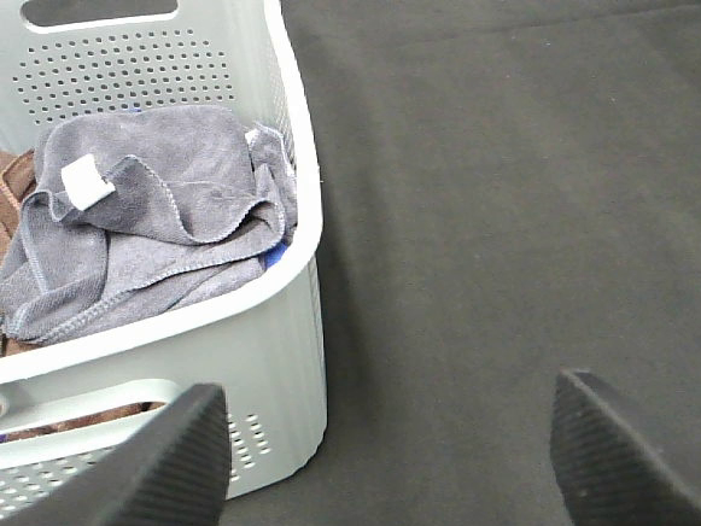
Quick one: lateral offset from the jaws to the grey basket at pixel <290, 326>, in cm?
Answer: Roughly 3.8 cm left for the grey basket at pixel <290, 326>.
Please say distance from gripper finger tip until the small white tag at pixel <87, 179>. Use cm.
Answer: The fingertips are 32.0 cm from the small white tag at pixel <87, 179>.
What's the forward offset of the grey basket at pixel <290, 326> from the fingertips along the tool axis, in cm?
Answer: Around 12.5 cm to go.
